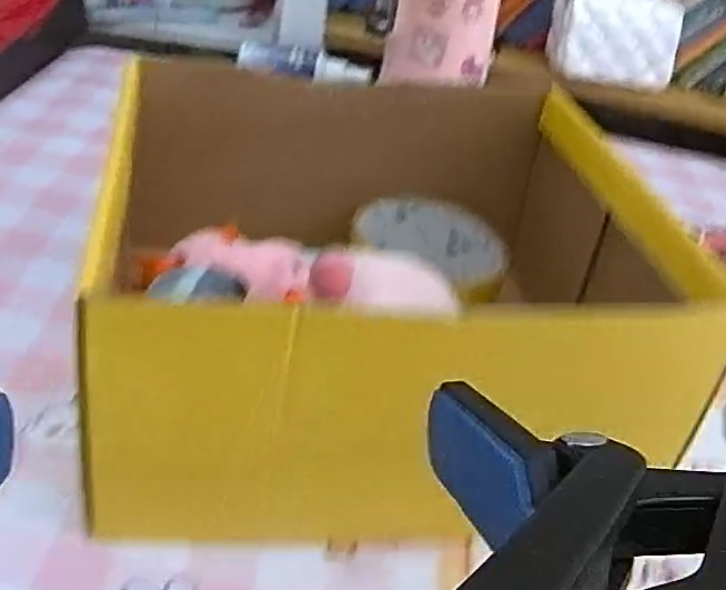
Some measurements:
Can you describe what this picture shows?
A black gripper with blue pads is in front of an open yellow cardboard box holding pink soft-looking items and a round object, on a pink-and-white checked cloth.

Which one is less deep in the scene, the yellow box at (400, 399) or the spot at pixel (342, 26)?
The yellow box at (400, 399)

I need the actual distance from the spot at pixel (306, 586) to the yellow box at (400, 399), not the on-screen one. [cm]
8.7 centimetres

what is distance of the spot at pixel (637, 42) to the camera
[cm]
72.0 centimetres

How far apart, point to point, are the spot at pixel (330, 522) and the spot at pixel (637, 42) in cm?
58.4 centimetres

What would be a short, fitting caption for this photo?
Gripper beside an open box

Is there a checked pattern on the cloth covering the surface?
Yes, it is checked.

